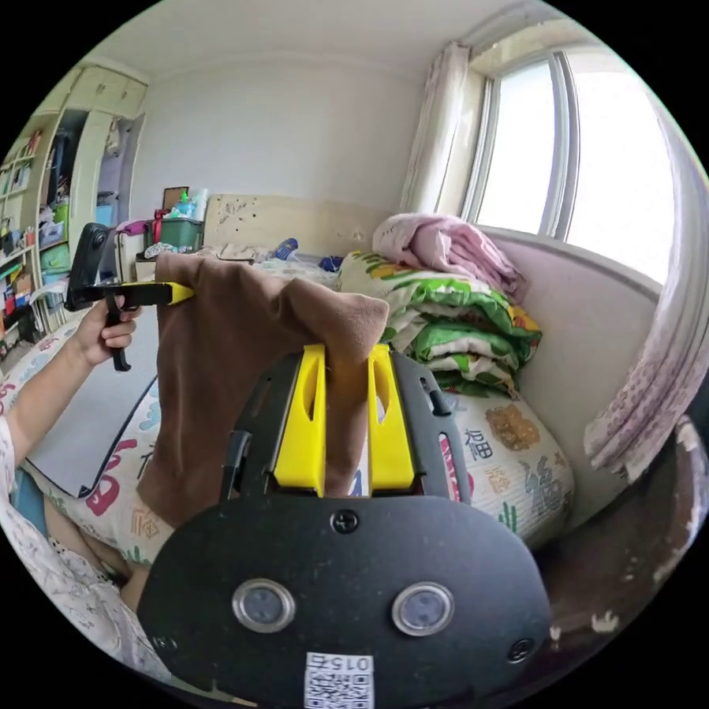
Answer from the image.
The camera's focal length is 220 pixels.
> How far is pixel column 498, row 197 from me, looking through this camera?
roughly 129 centimeters
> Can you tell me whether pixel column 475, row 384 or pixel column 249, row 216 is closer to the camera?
pixel column 475, row 384
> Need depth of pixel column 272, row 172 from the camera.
roughly 205 centimeters
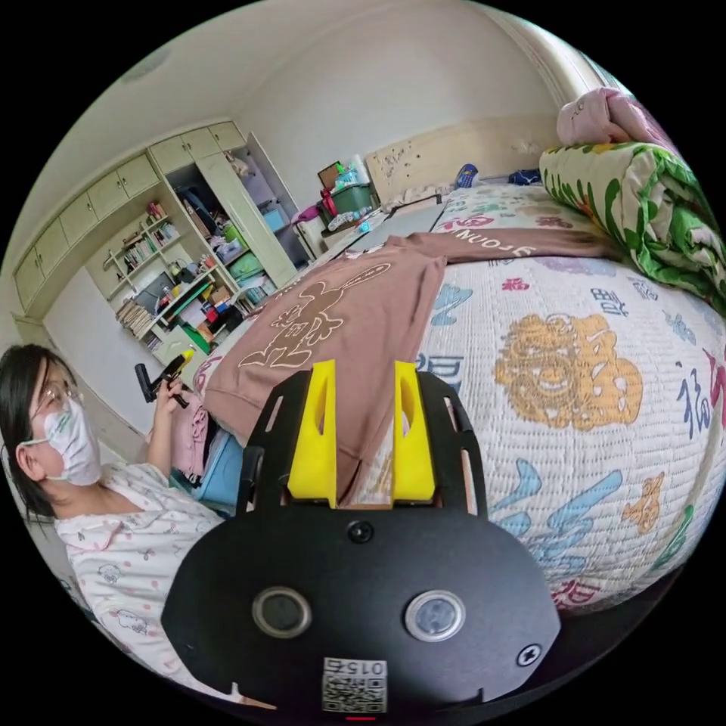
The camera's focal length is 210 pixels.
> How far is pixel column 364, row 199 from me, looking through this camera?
roughly 218 centimeters
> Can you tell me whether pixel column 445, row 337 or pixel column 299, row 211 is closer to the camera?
pixel column 445, row 337
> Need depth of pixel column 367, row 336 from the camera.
roughly 43 centimeters
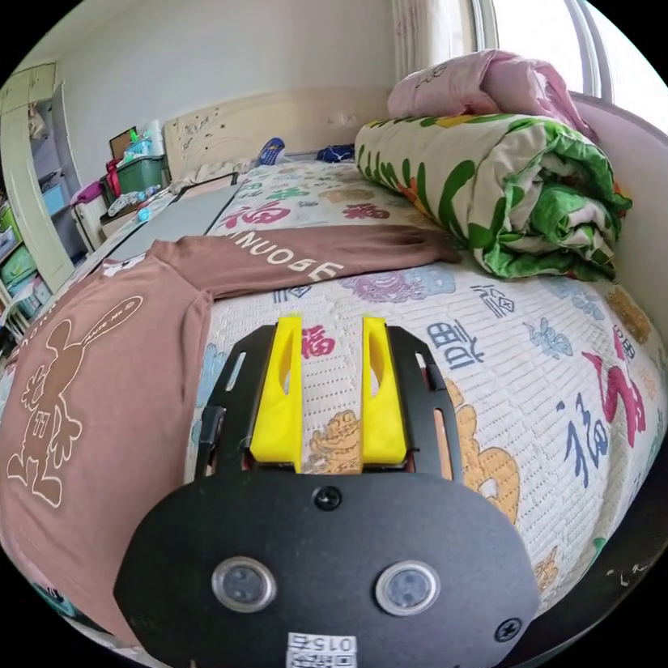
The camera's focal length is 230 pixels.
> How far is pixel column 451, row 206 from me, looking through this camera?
roughly 43 centimeters
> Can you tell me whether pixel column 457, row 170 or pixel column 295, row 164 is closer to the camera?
pixel column 457, row 170
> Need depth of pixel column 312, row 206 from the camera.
roughly 72 centimeters
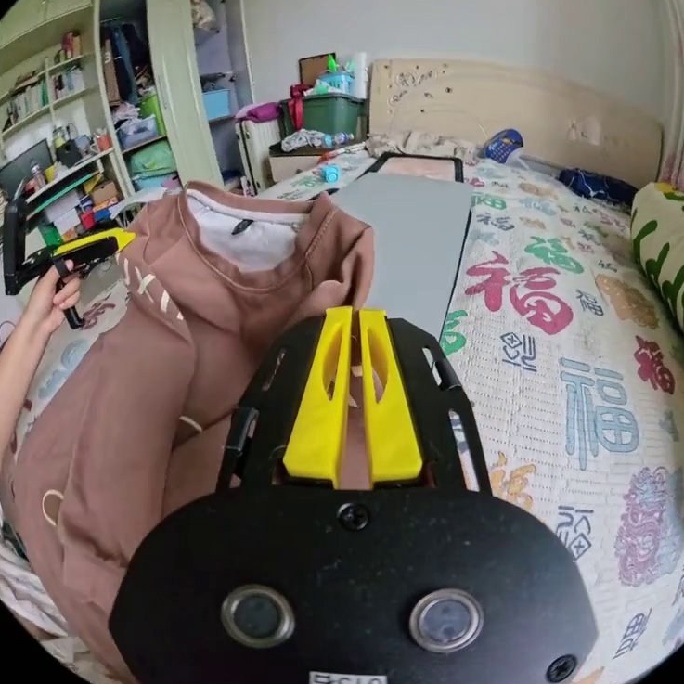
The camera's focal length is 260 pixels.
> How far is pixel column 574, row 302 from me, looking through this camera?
roughly 45 centimeters
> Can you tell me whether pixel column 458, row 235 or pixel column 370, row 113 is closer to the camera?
pixel column 458, row 235
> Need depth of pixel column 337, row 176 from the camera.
roughly 110 centimeters
